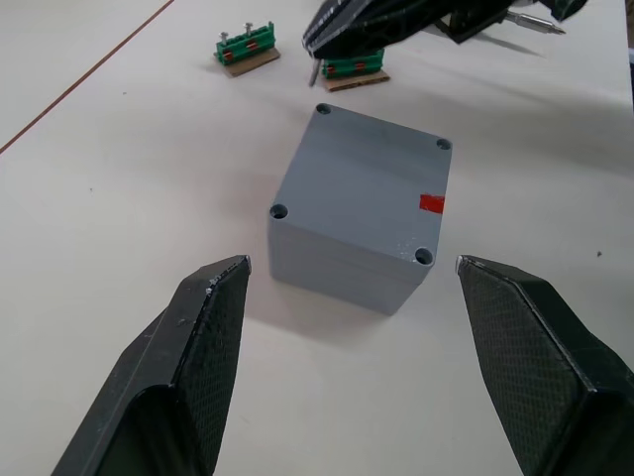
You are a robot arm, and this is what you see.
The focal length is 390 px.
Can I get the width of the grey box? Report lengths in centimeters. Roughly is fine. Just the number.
7
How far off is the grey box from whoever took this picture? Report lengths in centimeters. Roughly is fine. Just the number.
18
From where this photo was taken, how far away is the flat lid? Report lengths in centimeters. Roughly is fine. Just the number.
18
